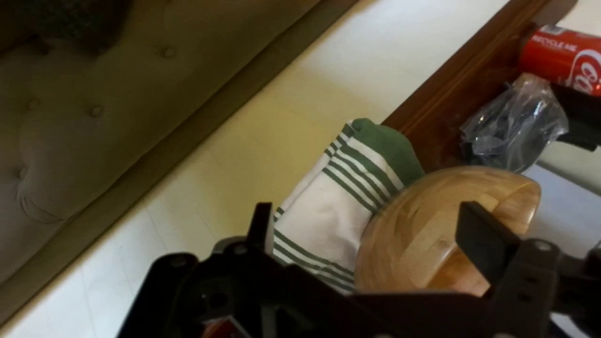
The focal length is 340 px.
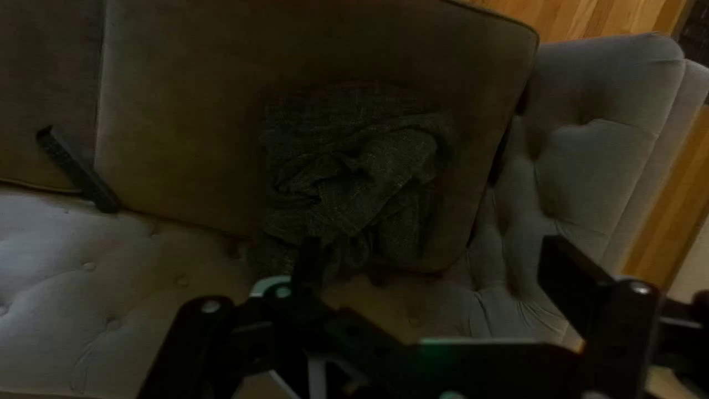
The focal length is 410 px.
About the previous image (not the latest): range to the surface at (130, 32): 636 mm
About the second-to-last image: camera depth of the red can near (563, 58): 423 mm
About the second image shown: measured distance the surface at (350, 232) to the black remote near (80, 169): 530 mm
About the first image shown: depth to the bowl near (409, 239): 336 mm
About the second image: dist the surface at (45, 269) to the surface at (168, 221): 223 mm
